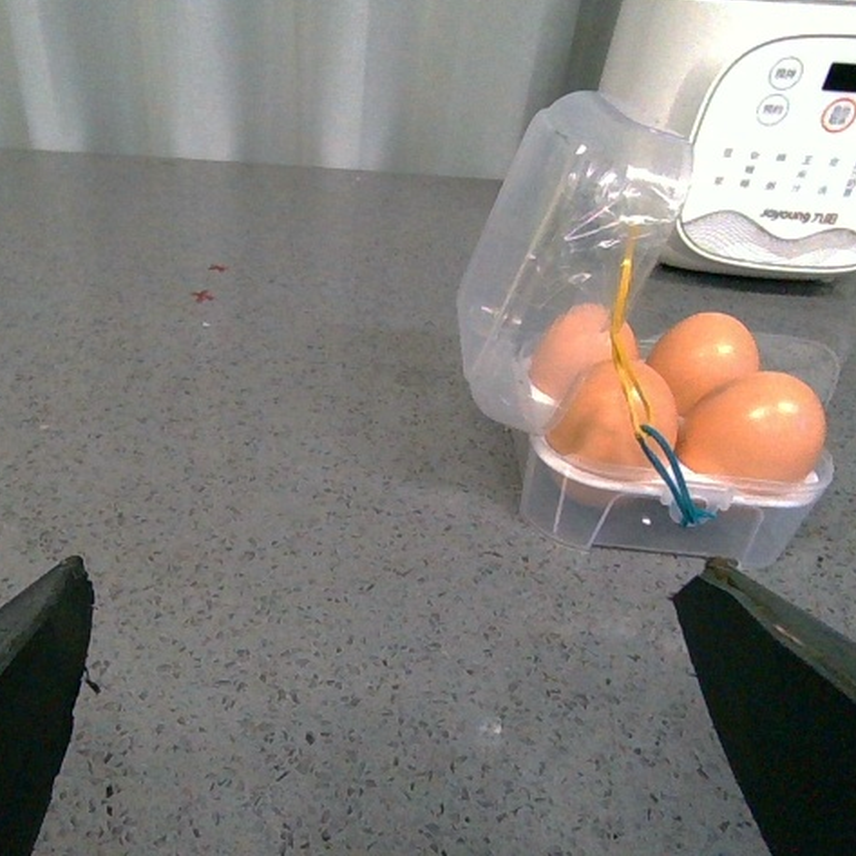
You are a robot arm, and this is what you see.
<question>The egg at (759, 429), relative to the gripper: left side or right side?
A. right
B. left</question>
<answer>A</answer>
<question>What's the approach distance from the fingertips to the egg at (759, 429)?
A. 13 cm
B. 24 cm</question>
<answer>A</answer>
